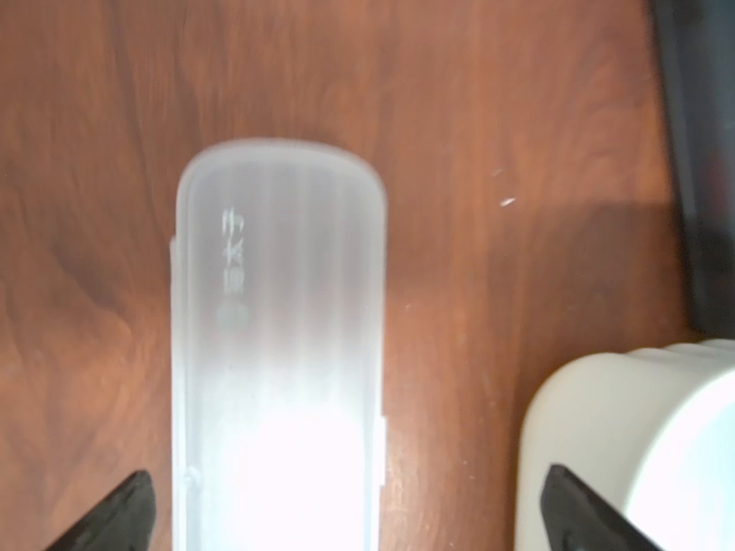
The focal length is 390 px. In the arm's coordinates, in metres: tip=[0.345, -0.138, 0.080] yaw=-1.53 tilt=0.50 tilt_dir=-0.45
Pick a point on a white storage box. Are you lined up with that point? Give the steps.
White storage box: at (590, 393)
Spot straight below the gripper: (311, 385)
Gap right in the picture: about 0.106 m
Gap up in the picture: about -0.003 m
Picture right, in the arm's axes = (cos(yaw), sin(yaw)) = (cos(-1.53), sin(-1.53)) = (0.041, -0.999)
Picture up, in the arm's axes = (-sin(yaw), cos(yaw)) = (0.999, 0.041)
Move = gap right * picture right + gap up * picture up = 0.106 * (0.041, -0.999) + (-0.003) * (0.999, 0.041) = (0.001, -0.106) m
New position = tip + move = (0.345, -0.138) + (0.001, -0.106) = (0.346, -0.244) m
Distance to move = sqrt(0.001^2 + (-0.106)^2) = 0.106 m
Lined up (within 0.02 m)? 0.106 >= 0.02, so no
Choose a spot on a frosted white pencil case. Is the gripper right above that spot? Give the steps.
Frosted white pencil case: at (279, 321)
Spot straight below the gripper: (311, 385)
Gap right in the picture: about -0.012 m
Gap up in the picture: about 0.025 m
Picture right, in the arm's axes = (cos(yaw), sin(yaw)) = (cos(-1.53), sin(-1.53)) = (0.041, -0.999)
Picture up, in the arm's axes = (-sin(yaw), cos(yaw)) = (0.999, 0.041)
Move = gap right * picture right + gap up * picture up = -0.012 * (0.041, -0.999) + 0.025 * (0.999, 0.041) = (0.024, 0.013) m
New position = tip + move = (0.345, -0.138) + (0.024, 0.013) = (0.369, -0.125) m
Distance to move = sqrt(0.024^2 + 0.013^2) = 0.027 m
Lined up (within 0.02 m)? 0.027 >= 0.02, so no
